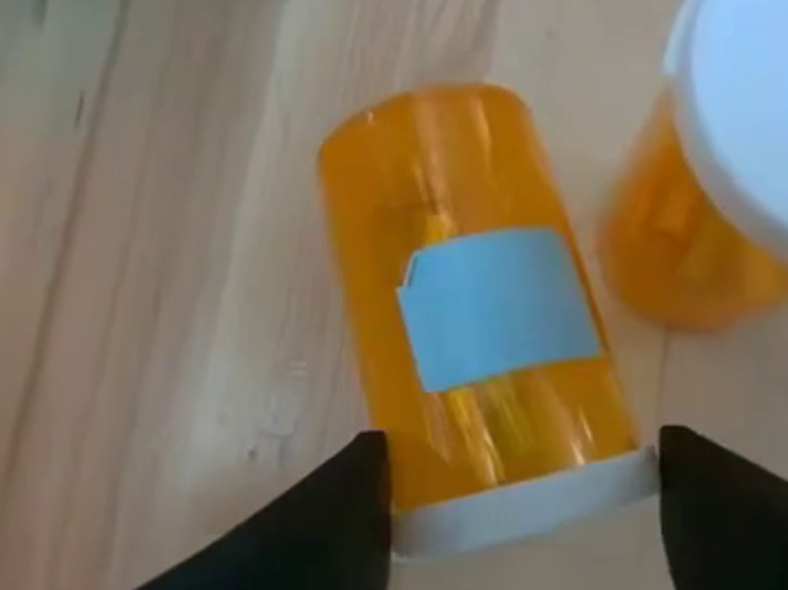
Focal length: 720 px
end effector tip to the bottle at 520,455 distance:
0.4 inches
